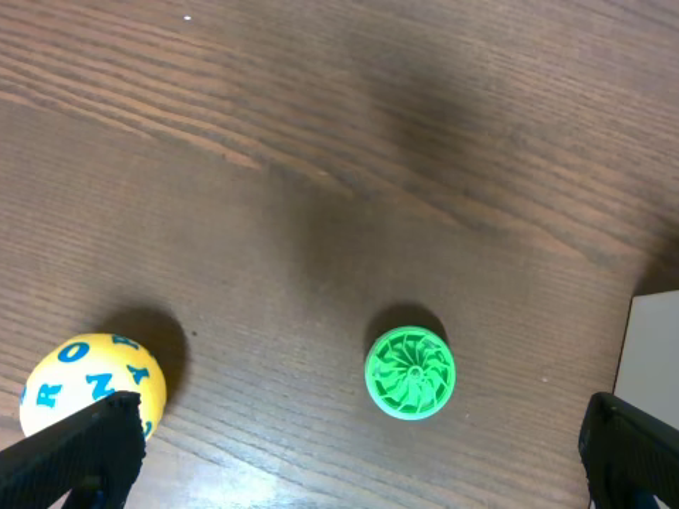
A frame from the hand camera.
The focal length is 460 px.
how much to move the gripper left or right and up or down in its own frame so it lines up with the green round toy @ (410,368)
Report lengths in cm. 3.2 cm to the right, then 9.8 cm down
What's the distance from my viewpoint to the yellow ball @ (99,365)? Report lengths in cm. 21.9 cm
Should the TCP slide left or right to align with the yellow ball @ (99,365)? left
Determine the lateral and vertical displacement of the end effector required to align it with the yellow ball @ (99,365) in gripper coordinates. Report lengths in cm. 12.2 cm to the left, then 7.2 cm down
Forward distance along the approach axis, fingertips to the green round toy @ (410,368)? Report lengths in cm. 13.3 cm
